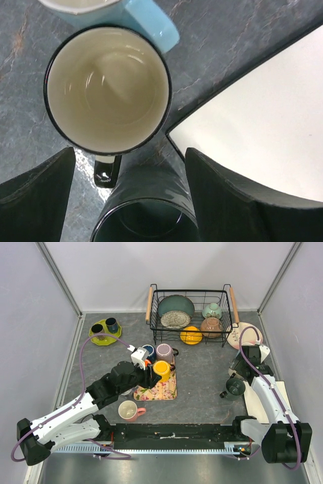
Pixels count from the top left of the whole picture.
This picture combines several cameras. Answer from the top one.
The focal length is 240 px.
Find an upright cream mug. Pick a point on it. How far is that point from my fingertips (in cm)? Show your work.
Where the fingertips would meet: pixel (129, 152), depth ≈ 14.9 cm
Upright cream mug: pixel (107, 89), depth ≈ 24.6 cm
Ahead = object depth - fingertip depth = 24.6 - 14.9 = 9.7 cm
Right of the fingertips ≈ -2.4 cm
Down from the fingertips ≈ -5.2 cm
Total distance = √(ahead² + right² + down²) = √(9.7² + (-2.4)² + (-5.2)²) = 11.3 cm
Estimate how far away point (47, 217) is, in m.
0.099
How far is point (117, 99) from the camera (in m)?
0.246
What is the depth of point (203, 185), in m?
0.109
